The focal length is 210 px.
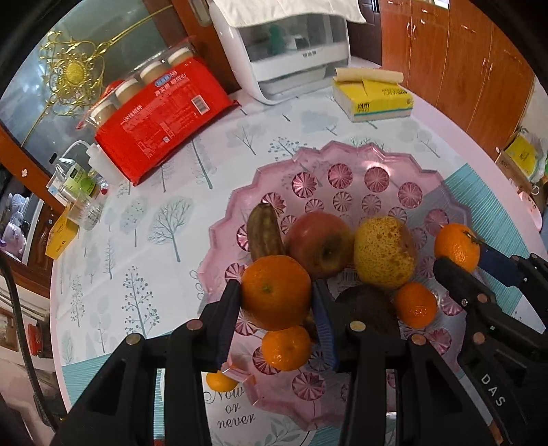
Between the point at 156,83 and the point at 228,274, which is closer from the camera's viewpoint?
the point at 228,274

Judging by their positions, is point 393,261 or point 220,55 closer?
point 393,261

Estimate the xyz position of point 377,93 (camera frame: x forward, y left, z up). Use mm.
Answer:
(274, -183, 240)

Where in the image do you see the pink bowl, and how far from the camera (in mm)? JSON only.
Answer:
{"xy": [346, 161], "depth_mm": 219}

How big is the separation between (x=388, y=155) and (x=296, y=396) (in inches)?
9.87

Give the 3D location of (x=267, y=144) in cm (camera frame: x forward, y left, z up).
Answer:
(34.1, 0.9, 15.1)

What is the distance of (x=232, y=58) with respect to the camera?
1.074 feet

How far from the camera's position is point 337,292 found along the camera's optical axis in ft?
0.687

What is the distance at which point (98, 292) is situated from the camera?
0.294 m

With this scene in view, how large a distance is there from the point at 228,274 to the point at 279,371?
101mm

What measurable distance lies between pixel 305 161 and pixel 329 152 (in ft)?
0.100

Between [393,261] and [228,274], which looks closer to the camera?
[393,261]

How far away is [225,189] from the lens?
0.315m

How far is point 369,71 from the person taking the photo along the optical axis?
263 mm

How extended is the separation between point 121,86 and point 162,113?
12.5cm

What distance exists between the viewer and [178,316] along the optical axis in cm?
24.2

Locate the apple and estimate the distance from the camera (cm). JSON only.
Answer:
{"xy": [320, 244], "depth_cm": 18.0}

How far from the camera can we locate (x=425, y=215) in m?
0.185

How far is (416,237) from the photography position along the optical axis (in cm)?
19.2
